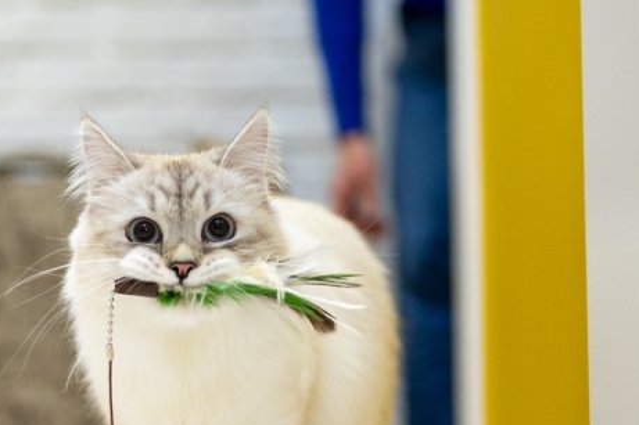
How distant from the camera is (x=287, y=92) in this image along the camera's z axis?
11.0 feet

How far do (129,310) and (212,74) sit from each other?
78.0 inches

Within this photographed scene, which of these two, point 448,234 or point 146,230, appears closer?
point 146,230

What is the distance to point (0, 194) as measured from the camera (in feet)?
10.2

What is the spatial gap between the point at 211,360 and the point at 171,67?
2.01 metres

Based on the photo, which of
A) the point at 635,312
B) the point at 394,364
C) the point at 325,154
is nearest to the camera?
the point at 635,312

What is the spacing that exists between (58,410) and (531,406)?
128 cm

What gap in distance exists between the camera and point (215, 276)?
4.44ft

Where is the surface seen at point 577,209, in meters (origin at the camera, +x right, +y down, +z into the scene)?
(0.30, 0.00, 1.76)

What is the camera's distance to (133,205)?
1439mm

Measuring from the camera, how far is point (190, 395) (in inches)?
55.7

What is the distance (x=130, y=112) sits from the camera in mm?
3325

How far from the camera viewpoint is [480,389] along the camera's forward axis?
2535 millimetres

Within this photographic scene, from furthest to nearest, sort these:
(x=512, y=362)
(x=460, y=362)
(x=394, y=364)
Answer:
1. (x=460, y=362)
2. (x=512, y=362)
3. (x=394, y=364)

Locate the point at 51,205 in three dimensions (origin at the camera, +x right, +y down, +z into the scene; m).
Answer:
(-0.57, -0.02, 3.11)

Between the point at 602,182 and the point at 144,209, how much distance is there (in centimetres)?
44

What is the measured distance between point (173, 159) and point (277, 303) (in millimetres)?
214

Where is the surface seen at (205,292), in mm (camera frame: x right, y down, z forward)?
(-105, 74, 1354)

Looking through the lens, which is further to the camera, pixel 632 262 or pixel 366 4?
pixel 366 4

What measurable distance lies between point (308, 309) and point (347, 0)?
1.56 meters

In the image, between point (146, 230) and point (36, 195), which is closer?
point (146, 230)

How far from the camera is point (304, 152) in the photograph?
3.35 metres

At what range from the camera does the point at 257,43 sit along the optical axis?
132 inches
